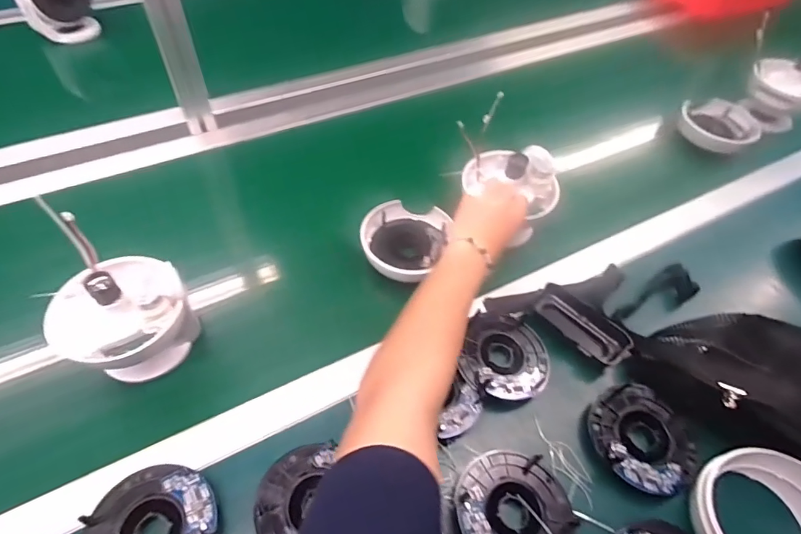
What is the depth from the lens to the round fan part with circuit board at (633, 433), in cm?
45.1
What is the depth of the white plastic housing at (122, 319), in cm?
45.1
